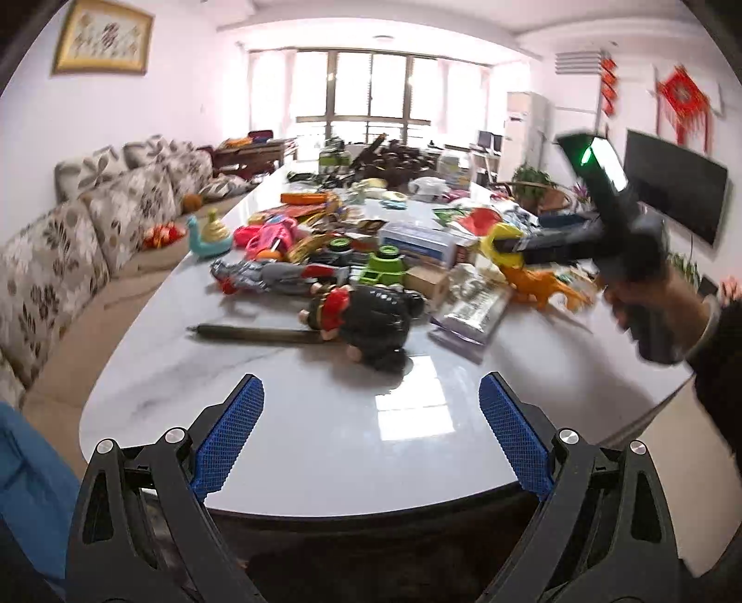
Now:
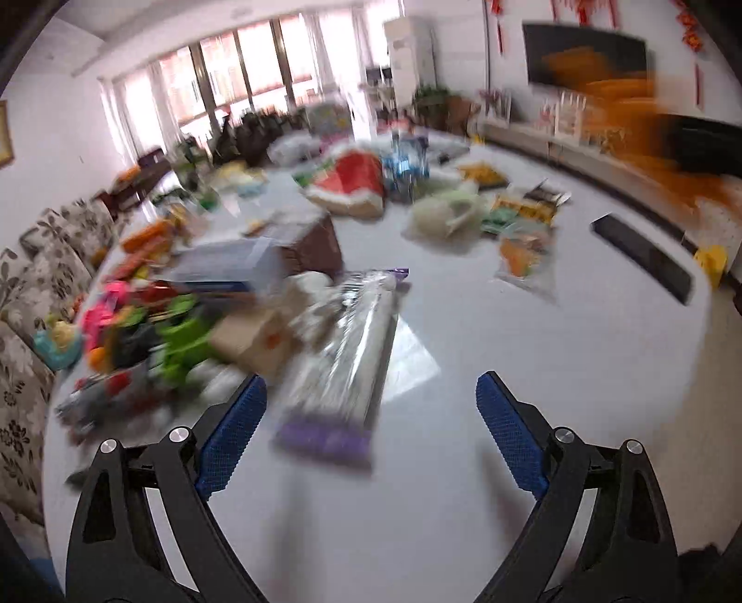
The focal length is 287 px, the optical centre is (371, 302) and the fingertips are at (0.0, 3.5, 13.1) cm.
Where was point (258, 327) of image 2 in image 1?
[438, 278]
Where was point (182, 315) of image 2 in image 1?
[387, 255]
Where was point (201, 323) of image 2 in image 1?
[400, 264]
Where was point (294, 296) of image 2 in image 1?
[460, 273]
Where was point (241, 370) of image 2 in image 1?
[421, 296]
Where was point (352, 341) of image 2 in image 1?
[487, 304]
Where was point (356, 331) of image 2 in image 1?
[490, 300]
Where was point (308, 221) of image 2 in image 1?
[469, 238]
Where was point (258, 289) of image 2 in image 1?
[443, 260]
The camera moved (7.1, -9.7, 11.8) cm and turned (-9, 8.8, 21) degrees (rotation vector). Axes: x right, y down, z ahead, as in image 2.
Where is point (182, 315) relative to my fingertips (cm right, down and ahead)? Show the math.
Same point in image 1: (387, 255)
Lens distortion: too large to triangulate
Depth by eye ≈ 15.9 cm
Right of the camera ≈ -12.4 cm
Down from the camera ≈ 0.9 cm
Offset = (right, down, depth) - fingertips = (-12.4, 0.9, 15.9) - (0.0, 3.5, 13.1) = (-12.4, -2.6, 2.8) cm
Between the fingers? no
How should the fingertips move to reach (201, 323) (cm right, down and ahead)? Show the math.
Same point in image 1: (400, 264)
Lens distortion: too large to triangulate
Depth by eye ≈ 15.8 cm
Right of the camera ≈ -10.7 cm
Down from the camera ≈ 1.4 cm
Offset = (right, down, depth) - fingertips = (-10.7, 1.4, 15.8) - (0.0, 3.5, 13.1) = (-10.7, -2.1, 2.7) cm
Between the fingers? no
